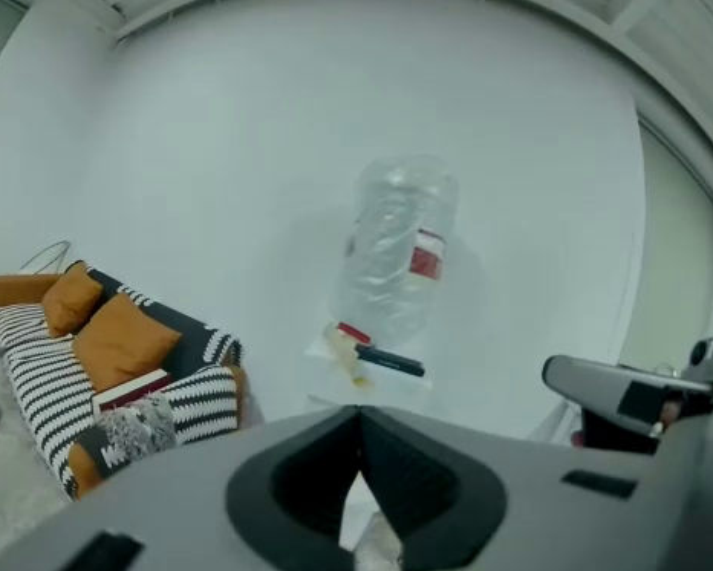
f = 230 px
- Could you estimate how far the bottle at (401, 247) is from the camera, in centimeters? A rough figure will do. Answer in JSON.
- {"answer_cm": 50}
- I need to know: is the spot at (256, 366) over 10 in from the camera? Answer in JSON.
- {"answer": true}
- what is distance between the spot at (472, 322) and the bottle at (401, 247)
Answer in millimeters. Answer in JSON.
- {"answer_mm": 457}
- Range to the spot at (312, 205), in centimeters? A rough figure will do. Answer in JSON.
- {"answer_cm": 81}
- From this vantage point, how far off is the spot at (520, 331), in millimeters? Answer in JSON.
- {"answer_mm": 739}
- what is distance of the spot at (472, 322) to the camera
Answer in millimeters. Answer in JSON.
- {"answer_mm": 756}
